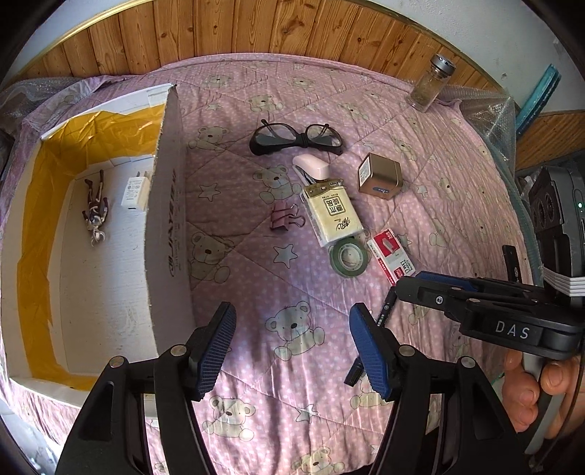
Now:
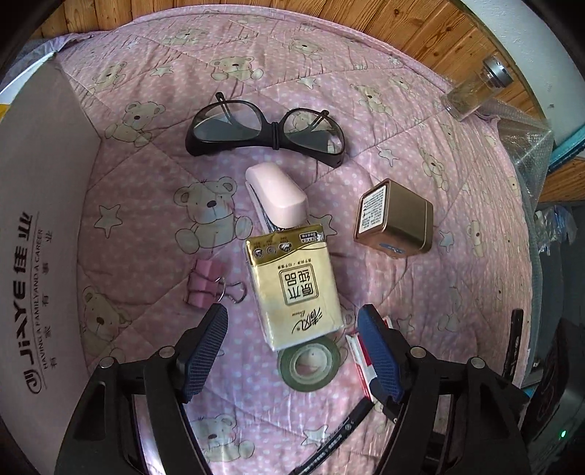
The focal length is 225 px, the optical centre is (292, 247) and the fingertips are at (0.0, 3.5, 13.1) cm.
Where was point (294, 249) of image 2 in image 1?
[328, 189]
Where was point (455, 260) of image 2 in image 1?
[431, 202]
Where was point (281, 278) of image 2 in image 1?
[325, 202]
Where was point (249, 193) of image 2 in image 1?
[295, 172]
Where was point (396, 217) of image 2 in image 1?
[377, 169]
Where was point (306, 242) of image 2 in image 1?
[333, 186]
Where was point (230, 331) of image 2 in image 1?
[299, 242]
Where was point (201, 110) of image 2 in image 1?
[256, 130]
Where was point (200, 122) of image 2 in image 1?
[257, 136]
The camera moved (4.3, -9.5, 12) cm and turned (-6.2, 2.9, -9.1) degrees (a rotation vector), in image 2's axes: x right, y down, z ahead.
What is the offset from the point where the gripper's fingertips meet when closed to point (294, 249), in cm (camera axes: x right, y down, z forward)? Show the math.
Same point in image 1: (328, 189)
Lens distortion: small
Corrected for the turn = (328, 189) rotated by (6.2, -2.9, 9.1) degrees = (328, 169)
Disparity in y = 169 - 249 = -80 px
Pixels from centre = 169 - 247 = -78 px
Depth = (focal length * move down - pixels from centre * move ahead) / disparity = (225 * (-9.5) - (-78) * 12) / (-80) = (-2137.5 - (-936)) / (-80) = -1201.5 / (-80) = 15.0 cm
Right of the camera = (x - centre x) * depth / focal length = (294 - 292) * 15.0 / 225 = 0.1 cm
Down from the camera = (y - centre y) * depth / focal length = (249 - 247) * 15.0 / 225 = 0.1 cm
From the fingertips = (right, down, depth) - fingertips = (0.1, 0.1, 15.0) - (0.0, 3.5, 13.1) = (0.1, -3.4, 1.9) cm
Is that point where the fingertips would close? no
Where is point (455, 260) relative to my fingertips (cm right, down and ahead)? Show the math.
Same point in image 1: (431, 202)
Lens distortion: too large to triangulate
Depth ≈ 22.5 cm
Right of the camera ≈ 20.1 cm
Down from the camera ≈ 1.6 cm
From the fingertips = (right, down, depth) - fingertips = (20.1, 1.6, 22.5) - (0.0, 3.5, 13.1) = (20.1, -1.9, 9.4) cm
Is that point where the fingertips would close? no
